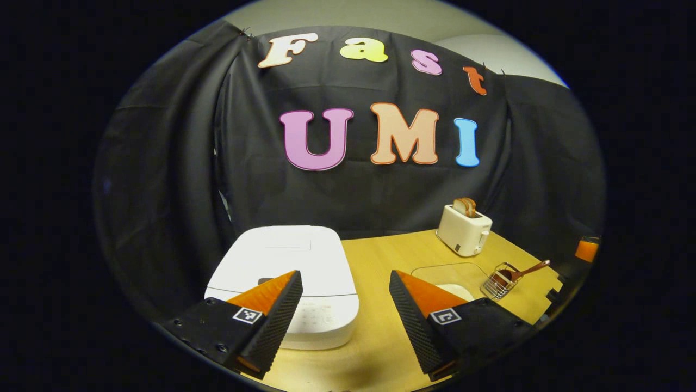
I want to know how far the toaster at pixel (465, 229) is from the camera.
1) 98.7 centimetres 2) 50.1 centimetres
2
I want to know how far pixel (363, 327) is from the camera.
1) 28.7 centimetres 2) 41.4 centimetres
1
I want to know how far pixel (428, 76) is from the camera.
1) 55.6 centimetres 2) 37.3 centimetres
1
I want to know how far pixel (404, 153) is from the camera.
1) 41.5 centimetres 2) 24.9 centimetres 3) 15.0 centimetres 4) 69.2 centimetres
4
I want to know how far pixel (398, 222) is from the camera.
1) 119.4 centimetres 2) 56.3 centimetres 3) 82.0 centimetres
3
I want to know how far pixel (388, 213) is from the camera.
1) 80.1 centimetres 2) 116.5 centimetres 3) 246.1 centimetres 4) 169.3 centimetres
1
